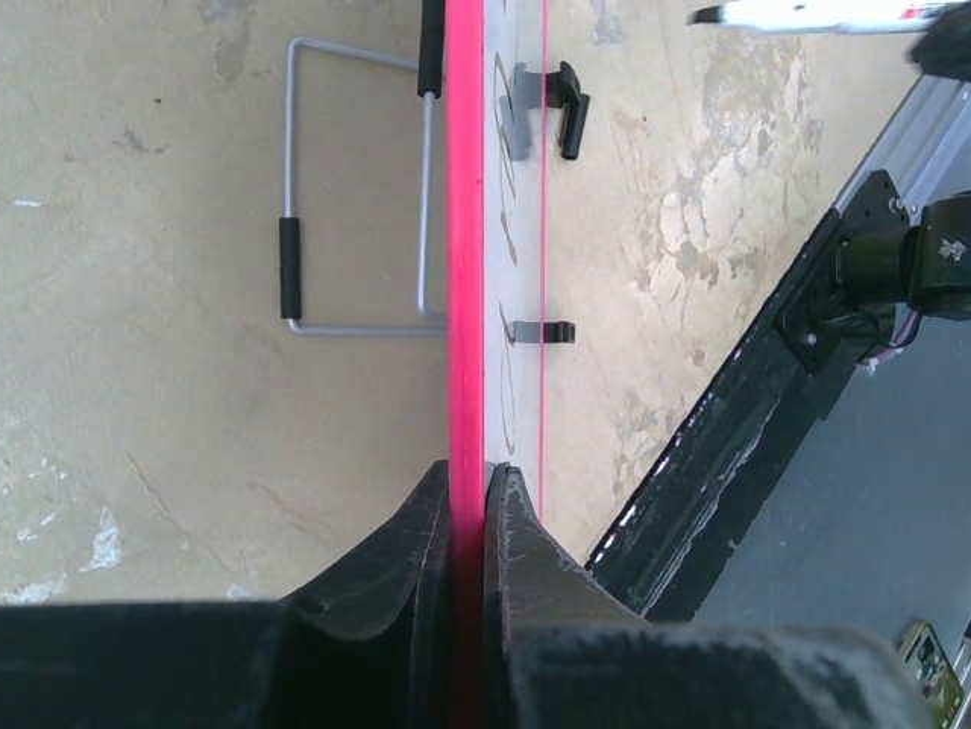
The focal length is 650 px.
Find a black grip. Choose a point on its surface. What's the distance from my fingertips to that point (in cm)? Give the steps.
Where the fingertips would meet: at (475, 477), depth ~ 14.8 cm
Black grip: at (289, 224), depth ~ 33.8 cm
Forward = object depth - fingertip depth = 33.8 - 14.8 = 19.0 cm
Right of the fingertips ~ -10.8 cm
Down from the fingertips ~ -10.0 cm
Straight-line distance = sqrt(forward**2 + right**2 + down**2) = sqrt(19.0**2 + (-10.8)**2 + (-10.0)**2) = 24.0 cm
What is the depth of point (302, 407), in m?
0.351
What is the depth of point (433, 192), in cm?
38.1
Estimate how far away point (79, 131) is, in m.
0.292
